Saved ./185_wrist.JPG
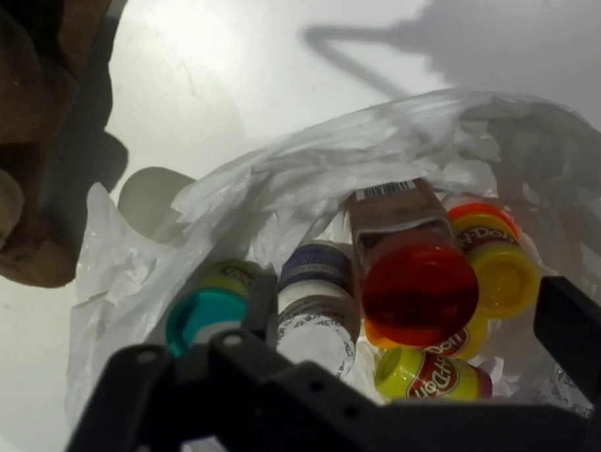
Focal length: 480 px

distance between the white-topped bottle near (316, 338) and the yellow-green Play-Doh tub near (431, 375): 10.0 cm
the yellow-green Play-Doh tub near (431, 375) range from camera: 27.7 cm
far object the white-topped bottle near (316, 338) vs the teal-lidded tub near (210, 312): the teal-lidded tub
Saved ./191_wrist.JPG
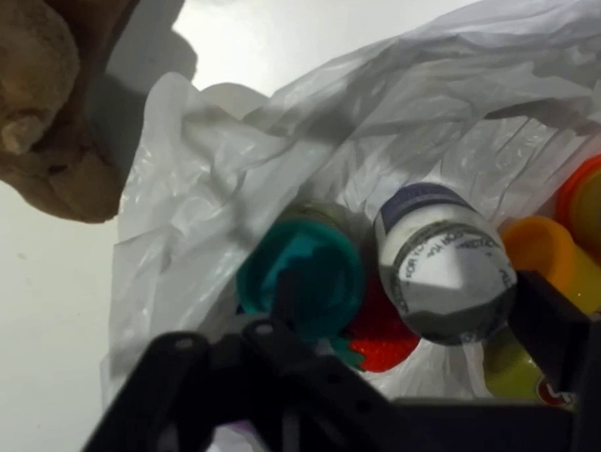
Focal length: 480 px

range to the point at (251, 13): 21.6 cm
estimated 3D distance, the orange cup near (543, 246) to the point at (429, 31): 10.4 cm
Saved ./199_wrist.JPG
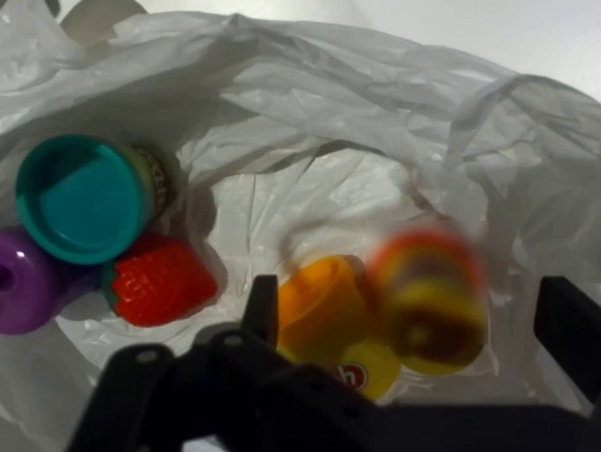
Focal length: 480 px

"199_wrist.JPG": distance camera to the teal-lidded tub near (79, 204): 19.5 cm
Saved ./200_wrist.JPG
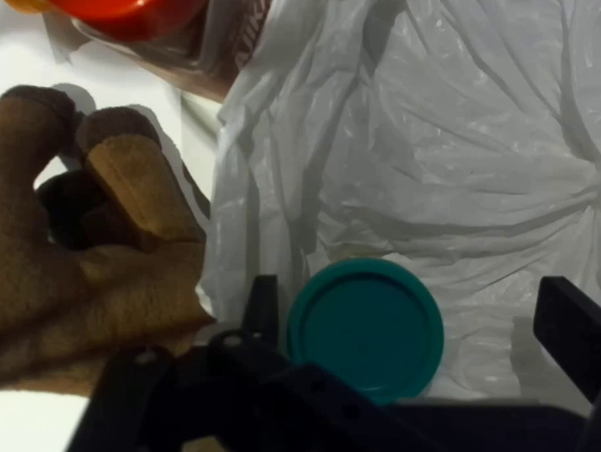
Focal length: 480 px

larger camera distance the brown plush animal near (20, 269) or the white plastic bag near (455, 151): the white plastic bag
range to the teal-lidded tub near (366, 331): 16.4 cm
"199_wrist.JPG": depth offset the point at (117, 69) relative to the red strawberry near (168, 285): -5.8 cm
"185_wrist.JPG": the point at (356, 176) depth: 23.5 cm
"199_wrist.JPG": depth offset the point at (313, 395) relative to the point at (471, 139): -8.9 cm
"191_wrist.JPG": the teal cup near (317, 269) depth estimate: 19.0 cm
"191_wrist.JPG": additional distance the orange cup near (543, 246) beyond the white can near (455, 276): 5.6 cm
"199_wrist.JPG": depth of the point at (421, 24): 21.0 cm
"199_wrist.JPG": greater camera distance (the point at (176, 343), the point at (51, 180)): the point at (176, 343)
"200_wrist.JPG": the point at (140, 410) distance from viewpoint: 9.2 cm
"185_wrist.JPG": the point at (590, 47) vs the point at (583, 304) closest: the point at (583, 304)
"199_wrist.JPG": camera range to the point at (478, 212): 21.3 cm
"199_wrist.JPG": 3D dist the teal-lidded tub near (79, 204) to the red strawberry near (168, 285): 5.0 cm
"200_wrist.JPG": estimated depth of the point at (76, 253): 15.9 cm
